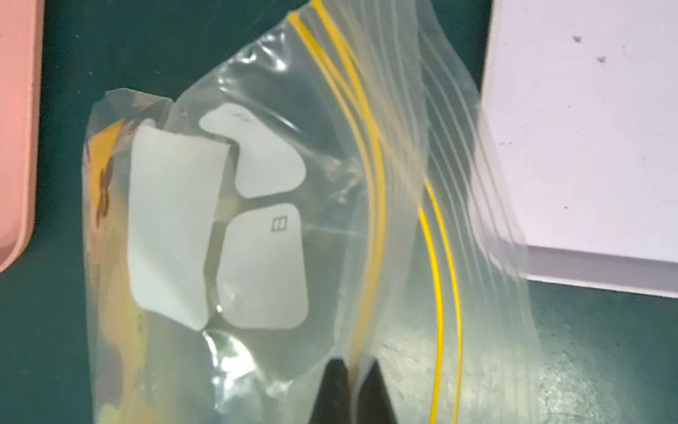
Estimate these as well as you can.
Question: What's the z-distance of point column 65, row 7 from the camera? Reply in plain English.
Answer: 0.217 m, roughly.

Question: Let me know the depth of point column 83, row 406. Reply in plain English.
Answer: The depth is 0.277 m.

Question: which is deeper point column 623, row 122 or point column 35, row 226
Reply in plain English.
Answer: It would be point column 35, row 226.

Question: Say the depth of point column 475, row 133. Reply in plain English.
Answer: That's 0.218 m.

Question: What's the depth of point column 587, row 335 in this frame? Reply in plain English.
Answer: About 0.243 m.

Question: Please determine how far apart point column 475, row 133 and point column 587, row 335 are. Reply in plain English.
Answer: Best guess: 0.113 m.

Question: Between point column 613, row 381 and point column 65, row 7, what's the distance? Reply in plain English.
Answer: It's about 0.328 m.

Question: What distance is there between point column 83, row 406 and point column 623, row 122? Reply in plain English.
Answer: It comes to 0.315 m.

